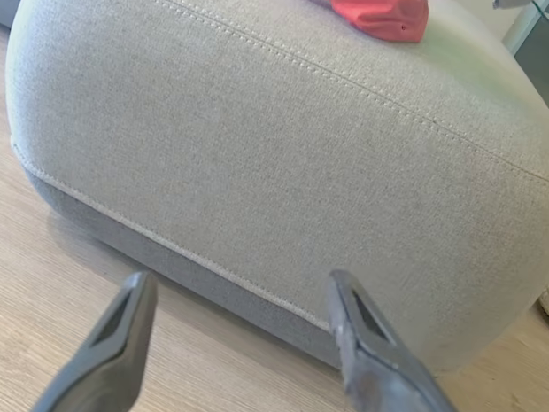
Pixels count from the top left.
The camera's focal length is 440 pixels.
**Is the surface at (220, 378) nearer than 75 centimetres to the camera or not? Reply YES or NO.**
YES

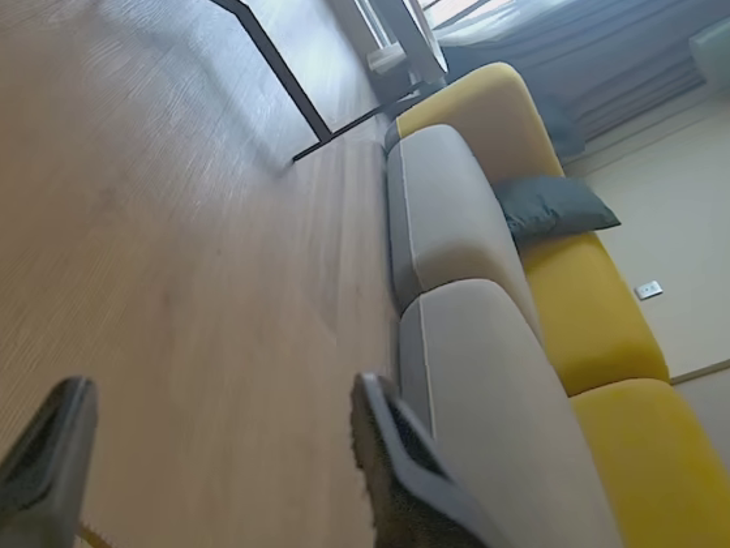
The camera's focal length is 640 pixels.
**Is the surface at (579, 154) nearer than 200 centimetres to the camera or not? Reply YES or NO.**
NO

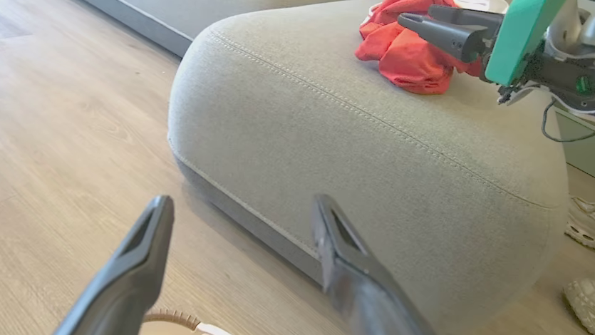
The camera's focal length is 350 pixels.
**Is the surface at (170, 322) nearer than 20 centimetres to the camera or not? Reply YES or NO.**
NO

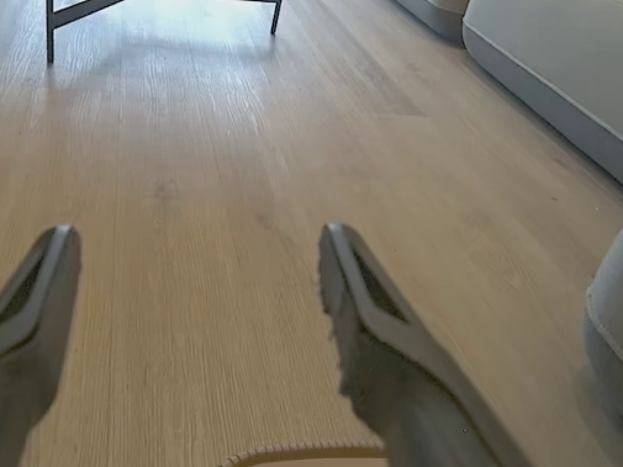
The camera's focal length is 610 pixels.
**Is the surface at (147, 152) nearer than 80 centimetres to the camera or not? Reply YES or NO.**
NO

